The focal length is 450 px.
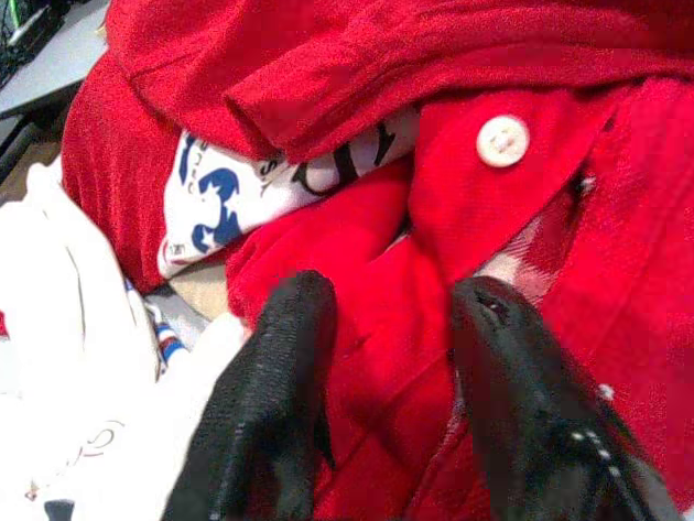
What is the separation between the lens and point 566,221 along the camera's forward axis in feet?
0.322

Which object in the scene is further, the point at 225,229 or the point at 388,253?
the point at 225,229

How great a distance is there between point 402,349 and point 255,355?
43 millimetres

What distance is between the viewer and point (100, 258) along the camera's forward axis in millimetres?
280

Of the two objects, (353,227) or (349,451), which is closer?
(349,451)

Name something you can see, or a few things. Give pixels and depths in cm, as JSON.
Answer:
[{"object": "white button", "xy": [502, 141], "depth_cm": 9.7}]

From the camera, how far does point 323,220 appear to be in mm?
145

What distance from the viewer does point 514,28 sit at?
98 millimetres

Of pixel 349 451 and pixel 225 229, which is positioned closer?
pixel 349 451

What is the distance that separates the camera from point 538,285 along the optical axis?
96 millimetres

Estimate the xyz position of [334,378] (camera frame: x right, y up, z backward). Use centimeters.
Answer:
(-0.3, -2.9, -10.9)

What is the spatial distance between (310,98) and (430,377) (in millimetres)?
74

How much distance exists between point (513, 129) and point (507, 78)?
1.2 cm

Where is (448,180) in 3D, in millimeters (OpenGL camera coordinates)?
(24, 19, -105)

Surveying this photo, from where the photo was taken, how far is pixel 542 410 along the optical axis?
61 mm

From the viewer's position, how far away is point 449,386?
3.85 inches

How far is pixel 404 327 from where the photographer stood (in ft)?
0.347
